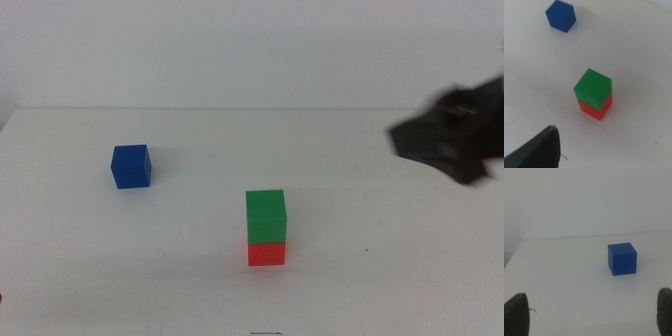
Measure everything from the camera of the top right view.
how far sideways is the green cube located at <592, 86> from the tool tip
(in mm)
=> left by 39
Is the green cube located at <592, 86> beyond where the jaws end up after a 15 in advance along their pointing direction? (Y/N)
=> N.
